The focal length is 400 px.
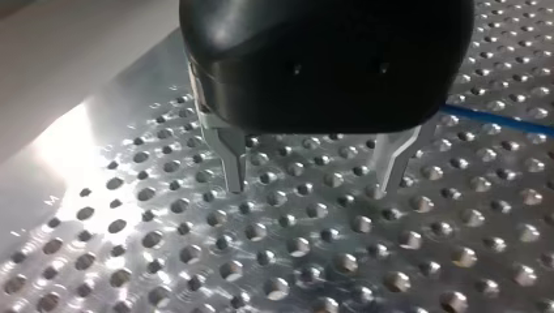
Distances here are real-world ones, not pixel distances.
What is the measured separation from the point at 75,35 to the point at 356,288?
1.027 feet

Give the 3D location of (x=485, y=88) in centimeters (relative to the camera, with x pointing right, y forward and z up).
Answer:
(11.4, 22.3, 4.5)

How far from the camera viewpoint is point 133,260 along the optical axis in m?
0.167

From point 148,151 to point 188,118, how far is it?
3.2 centimetres

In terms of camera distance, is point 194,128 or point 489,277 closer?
point 489,277

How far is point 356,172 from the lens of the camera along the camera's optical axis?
0.618 ft

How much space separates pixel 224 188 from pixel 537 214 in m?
0.135

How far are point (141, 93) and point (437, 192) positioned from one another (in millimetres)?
187

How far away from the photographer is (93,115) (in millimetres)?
244

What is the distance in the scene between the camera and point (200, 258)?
164mm

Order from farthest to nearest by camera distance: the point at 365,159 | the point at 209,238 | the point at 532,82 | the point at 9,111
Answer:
the point at 9,111
the point at 532,82
the point at 365,159
the point at 209,238

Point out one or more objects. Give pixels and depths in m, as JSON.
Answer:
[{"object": "bare perforated table", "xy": [196, 260], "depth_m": 0.164}]

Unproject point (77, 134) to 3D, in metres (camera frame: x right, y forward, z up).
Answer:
(-0.118, 0.231, 0.020)

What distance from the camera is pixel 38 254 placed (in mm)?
174

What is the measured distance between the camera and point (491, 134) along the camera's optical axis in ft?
0.645

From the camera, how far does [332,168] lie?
19.2 cm

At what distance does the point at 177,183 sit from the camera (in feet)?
0.643
